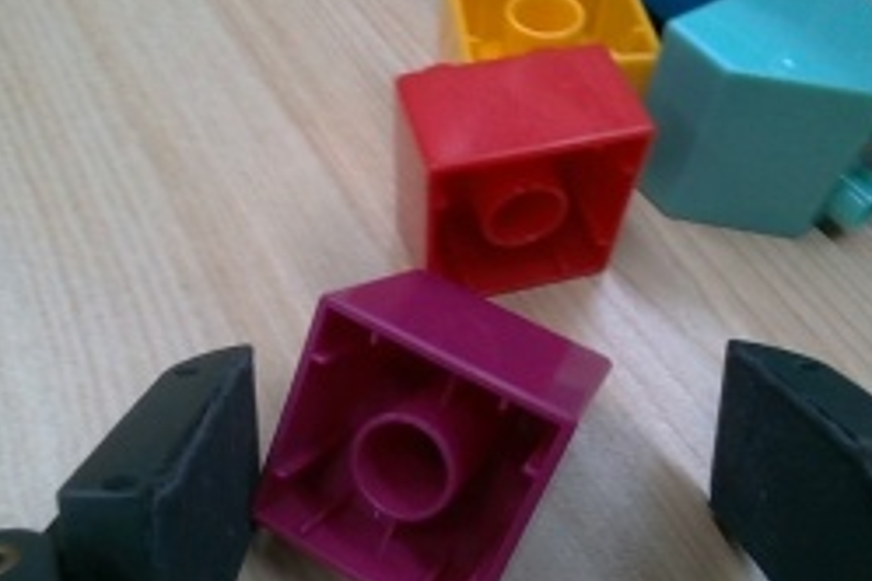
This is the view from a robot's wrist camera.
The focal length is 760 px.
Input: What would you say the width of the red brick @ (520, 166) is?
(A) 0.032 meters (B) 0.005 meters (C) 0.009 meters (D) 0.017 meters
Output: (A)
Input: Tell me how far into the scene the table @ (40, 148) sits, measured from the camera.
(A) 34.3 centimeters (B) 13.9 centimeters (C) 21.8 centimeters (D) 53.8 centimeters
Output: (B)
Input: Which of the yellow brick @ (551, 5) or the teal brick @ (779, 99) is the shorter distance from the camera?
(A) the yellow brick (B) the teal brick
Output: (B)
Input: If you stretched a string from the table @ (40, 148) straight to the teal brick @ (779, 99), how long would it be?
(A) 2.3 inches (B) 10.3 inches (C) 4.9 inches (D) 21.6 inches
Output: (C)
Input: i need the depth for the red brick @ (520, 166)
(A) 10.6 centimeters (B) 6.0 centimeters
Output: (A)
